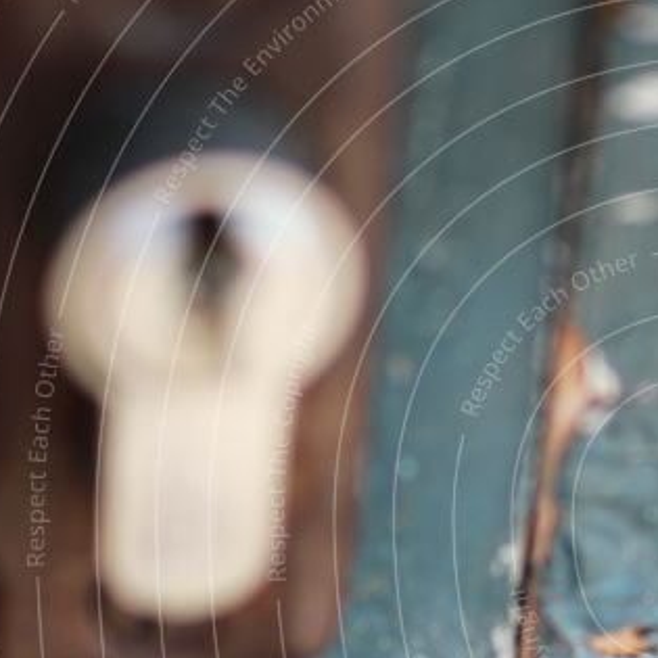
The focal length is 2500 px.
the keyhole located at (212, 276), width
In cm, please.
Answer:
My estimate is 0.3 cm.
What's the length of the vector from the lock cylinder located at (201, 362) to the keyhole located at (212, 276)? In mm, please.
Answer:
Estimated: 6 mm.
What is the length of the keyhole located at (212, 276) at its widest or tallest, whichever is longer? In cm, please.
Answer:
Maybe 1.1 cm.
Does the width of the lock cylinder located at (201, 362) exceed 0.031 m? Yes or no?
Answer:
No
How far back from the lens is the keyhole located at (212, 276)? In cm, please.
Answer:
It's about 16.8 cm away.
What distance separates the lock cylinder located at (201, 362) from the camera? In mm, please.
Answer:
It's 169 mm away.
